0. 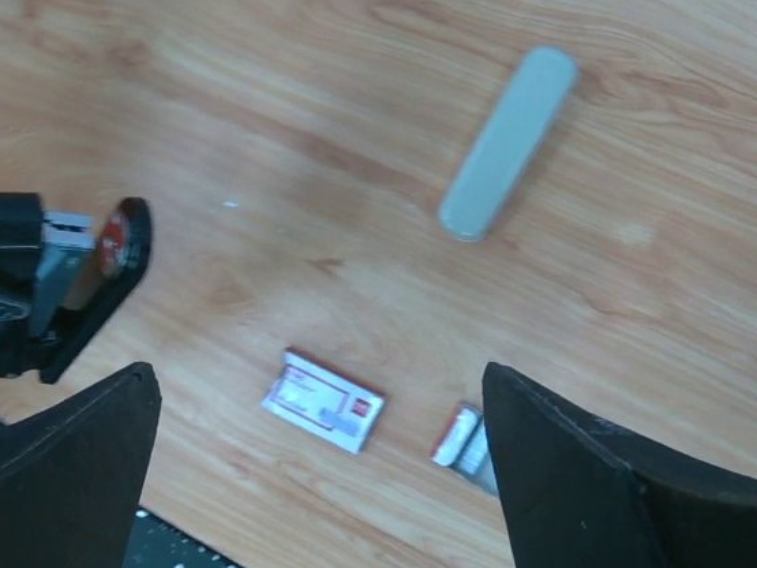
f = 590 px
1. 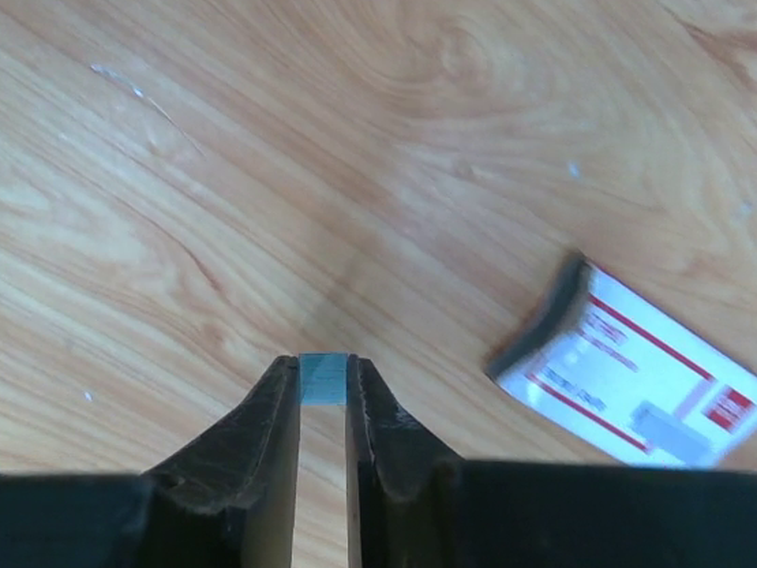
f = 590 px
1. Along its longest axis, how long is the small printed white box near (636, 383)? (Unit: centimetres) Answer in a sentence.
I'd guess 6.6 cm.
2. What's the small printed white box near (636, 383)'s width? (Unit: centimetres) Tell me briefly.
Somewhere near 3.9 cm.
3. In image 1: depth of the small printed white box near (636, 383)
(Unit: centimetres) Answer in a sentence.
The small printed white box near (636, 383) sits about 15.1 cm away.
